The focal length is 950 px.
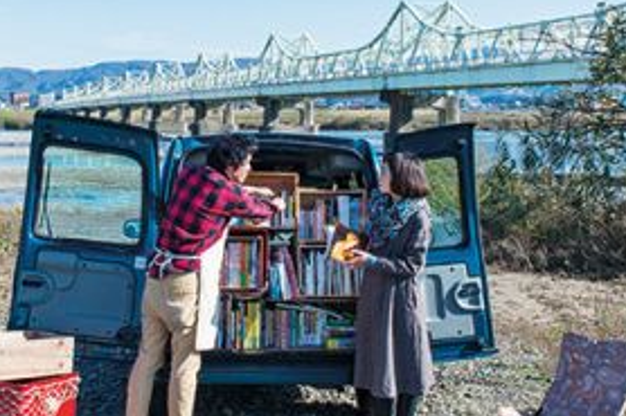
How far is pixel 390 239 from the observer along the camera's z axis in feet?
17.2

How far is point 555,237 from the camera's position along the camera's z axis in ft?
42.6

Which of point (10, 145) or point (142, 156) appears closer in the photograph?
point (142, 156)

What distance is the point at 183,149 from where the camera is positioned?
590 centimetres

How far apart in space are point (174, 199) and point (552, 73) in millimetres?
25879

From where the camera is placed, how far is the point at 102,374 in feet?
23.0

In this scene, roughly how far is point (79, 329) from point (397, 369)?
1.89 metres

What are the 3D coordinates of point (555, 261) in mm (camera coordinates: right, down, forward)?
(3075, 681, 12598)

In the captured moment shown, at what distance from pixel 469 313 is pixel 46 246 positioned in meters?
2.61

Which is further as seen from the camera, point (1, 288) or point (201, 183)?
point (1, 288)

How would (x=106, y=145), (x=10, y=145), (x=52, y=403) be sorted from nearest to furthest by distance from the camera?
(x=52, y=403) < (x=106, y=145) < (x=10, y=145)

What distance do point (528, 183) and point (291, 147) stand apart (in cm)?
844

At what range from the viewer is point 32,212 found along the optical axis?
18.7 ft

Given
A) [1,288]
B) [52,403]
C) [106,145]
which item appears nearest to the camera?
[52,403]

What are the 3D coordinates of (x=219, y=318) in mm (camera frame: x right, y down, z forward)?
(-563, 659, 5705)

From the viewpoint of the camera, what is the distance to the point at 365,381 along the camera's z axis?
17.4ft

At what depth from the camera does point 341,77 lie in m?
47.5

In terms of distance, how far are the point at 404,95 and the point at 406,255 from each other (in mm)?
38026

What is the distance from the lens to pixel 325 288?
5927 millimetres

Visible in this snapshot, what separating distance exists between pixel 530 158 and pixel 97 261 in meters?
9.84

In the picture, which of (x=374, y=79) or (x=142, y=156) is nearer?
(x=142, y=156)

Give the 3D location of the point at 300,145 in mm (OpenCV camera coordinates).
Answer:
(-84, -406, 6117)

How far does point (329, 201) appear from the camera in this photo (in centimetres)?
635
